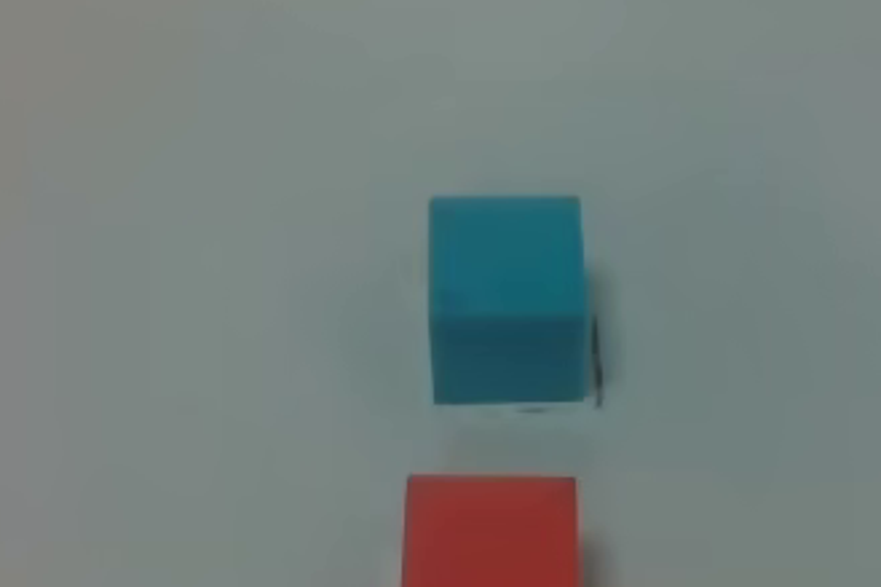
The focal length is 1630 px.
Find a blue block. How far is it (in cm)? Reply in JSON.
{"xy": [507, 272], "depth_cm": 41.9}
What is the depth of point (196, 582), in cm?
39.9
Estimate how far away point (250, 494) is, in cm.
41.6
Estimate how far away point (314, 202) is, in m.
0.480
